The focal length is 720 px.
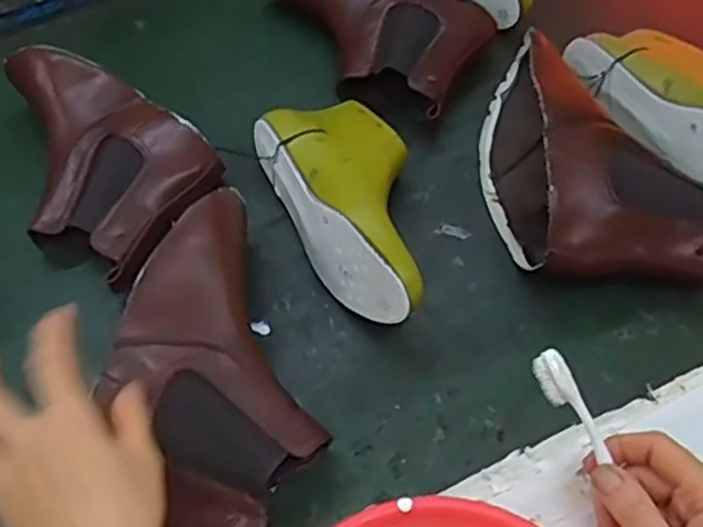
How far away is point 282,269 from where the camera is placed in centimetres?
62.9

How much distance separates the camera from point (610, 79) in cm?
68.1

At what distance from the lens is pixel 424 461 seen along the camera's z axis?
51.4 centimetres

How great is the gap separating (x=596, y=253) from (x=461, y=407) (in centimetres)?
16.2

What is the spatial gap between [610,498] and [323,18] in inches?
22.73

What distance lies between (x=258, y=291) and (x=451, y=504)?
283 millimetres

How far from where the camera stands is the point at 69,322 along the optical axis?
418 millimetres

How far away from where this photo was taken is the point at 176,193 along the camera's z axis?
63.7 centimetres

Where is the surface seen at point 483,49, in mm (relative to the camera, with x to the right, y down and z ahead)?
(137, -224, 751)

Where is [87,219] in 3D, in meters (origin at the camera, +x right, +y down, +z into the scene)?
(-0.226, -0.038, 0.611)

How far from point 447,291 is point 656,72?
28.7 cm

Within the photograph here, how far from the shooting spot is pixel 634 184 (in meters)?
0.570

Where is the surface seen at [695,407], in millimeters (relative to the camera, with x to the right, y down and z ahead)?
(232, 97, 488)

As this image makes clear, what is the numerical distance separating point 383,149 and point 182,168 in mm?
182

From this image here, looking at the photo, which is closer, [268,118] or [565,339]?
[565,339]

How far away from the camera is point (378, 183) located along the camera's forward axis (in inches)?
23.18

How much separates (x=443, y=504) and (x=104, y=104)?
49.9cm

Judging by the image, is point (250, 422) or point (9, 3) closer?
point (250, 422)

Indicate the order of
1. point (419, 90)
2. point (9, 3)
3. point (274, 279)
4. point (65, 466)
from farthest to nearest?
point (9, 3), point (419, 90), point (274, 279), point (65, 466)

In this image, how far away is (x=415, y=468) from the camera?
1.678ft

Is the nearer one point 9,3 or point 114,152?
point 114,152

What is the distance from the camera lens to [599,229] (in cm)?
55.9

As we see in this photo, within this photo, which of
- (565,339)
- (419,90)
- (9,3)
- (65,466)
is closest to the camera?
(65,466)
